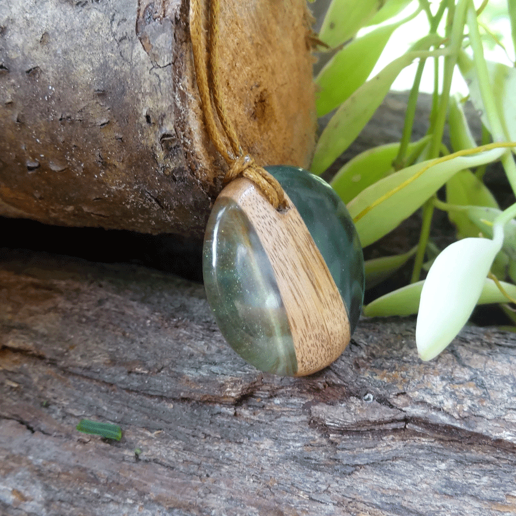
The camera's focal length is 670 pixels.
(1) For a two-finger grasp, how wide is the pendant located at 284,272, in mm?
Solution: 28 mm
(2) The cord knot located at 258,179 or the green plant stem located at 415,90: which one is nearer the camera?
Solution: the cord knot
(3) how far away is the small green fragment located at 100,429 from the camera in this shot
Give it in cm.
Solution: 12.7 cm
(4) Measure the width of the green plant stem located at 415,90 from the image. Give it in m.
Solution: 0.002 m
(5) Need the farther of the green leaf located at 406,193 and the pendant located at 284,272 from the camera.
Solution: the green leaf
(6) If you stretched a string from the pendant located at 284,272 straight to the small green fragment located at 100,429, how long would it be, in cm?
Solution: 4.7 cm
